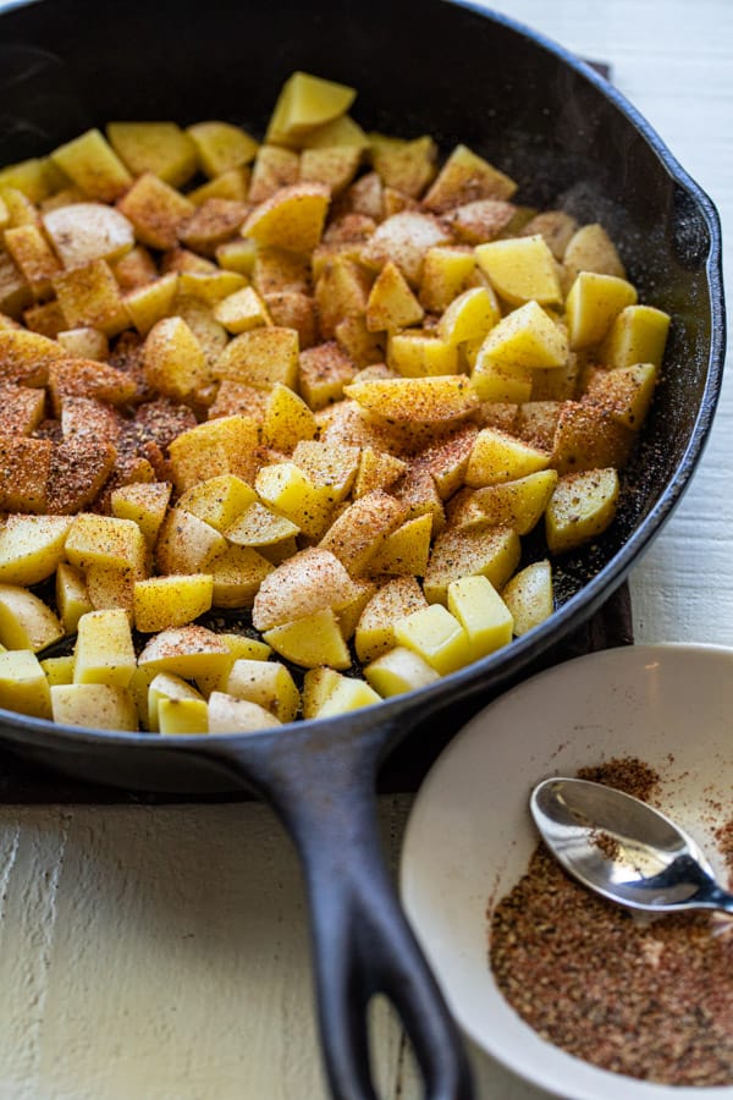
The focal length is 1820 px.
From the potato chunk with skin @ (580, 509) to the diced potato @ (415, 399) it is 5.8 cm.
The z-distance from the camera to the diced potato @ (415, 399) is 52.8 cm.
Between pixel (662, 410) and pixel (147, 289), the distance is 16.7 cm.
